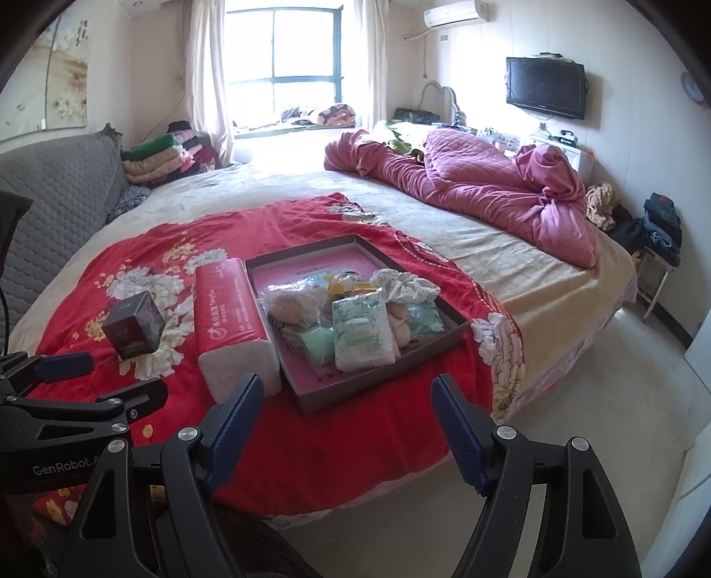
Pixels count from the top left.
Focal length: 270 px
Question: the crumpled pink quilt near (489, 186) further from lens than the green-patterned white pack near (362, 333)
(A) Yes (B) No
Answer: A

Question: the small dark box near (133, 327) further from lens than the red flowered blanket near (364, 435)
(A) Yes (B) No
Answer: A

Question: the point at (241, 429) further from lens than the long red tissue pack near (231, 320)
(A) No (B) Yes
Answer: A

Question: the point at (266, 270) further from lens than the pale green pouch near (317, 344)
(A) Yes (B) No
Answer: A

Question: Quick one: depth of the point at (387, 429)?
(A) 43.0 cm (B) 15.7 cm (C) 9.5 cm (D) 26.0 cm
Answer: D

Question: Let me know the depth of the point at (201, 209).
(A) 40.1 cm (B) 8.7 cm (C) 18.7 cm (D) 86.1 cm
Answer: D

